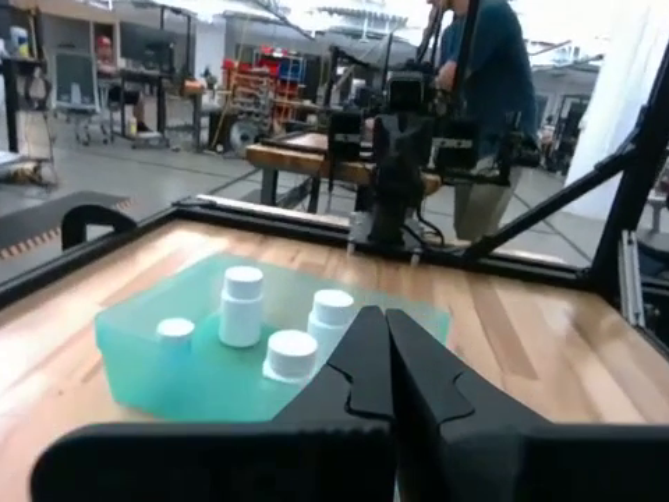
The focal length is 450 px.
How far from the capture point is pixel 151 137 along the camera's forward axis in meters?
4.693

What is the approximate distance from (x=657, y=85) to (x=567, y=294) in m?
0.327

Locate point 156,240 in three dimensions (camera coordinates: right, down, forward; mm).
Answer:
(-268, -16, 688)

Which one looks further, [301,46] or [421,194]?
[301,46]

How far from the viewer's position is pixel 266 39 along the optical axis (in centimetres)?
435.4

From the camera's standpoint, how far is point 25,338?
410 mm

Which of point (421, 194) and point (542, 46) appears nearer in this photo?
point (421, 194)

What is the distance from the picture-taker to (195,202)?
0.835 meters

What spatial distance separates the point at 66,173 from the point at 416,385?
4171mm

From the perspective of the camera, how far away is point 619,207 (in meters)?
0.684

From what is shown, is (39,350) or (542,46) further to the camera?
(542,46)

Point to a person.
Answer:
(489, 84)

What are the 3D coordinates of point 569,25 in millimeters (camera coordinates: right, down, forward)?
(2132, -2044, 4017)

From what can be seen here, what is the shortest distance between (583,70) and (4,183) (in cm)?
509.5

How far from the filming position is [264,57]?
4.013 m

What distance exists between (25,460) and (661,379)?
600 mm

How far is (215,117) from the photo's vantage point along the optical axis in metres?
4.467

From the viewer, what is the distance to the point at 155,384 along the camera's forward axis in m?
0.333
